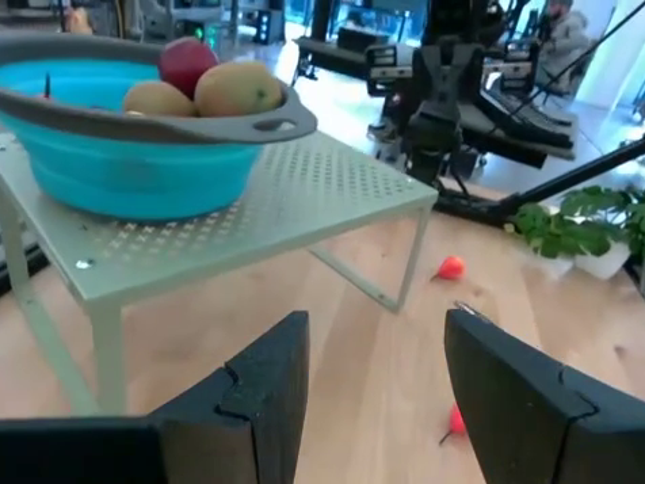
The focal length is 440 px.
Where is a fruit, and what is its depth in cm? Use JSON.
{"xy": [239, 90], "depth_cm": 29.2}
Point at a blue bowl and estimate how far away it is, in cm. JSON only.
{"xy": [133, 168], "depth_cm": 23.2}
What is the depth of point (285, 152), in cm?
43.5
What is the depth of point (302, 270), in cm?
53.6
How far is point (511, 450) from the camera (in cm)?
7.4
